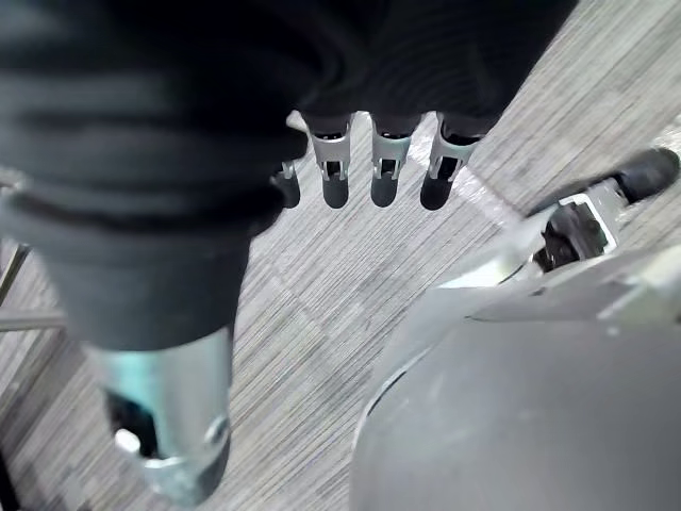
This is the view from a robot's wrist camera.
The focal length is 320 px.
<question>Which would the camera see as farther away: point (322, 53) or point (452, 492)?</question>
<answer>Point (452, 492)</answer>
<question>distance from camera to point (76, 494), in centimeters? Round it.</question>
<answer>Approx. 90 centimetres</answer>
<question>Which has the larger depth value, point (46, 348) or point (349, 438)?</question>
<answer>Point (46, 348)</answer>
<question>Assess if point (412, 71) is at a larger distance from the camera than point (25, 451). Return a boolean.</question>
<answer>False</answer>
